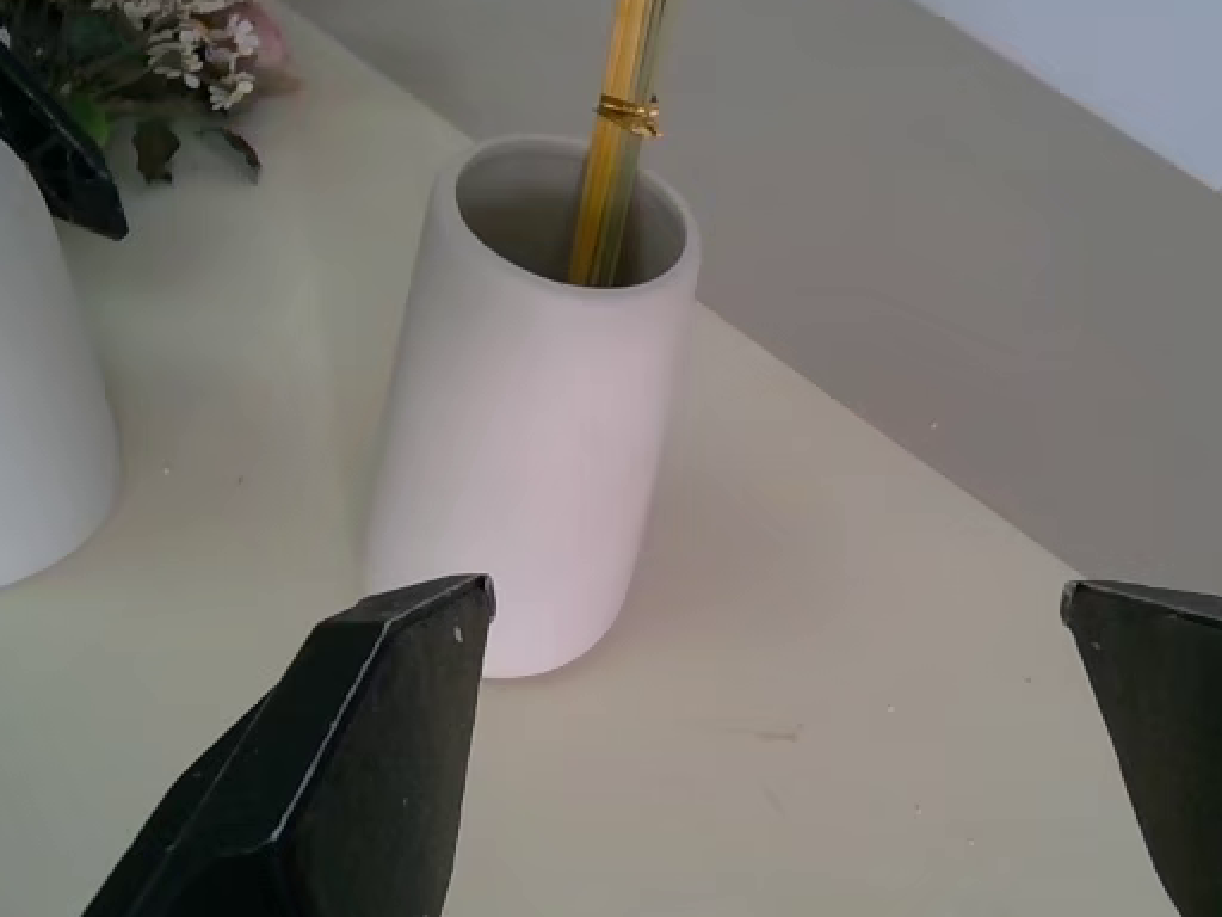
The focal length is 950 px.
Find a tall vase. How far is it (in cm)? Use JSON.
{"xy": [538, 419], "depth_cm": 21.0}
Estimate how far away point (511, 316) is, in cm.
19.2
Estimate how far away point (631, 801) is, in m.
0.277
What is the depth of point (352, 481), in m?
0.309
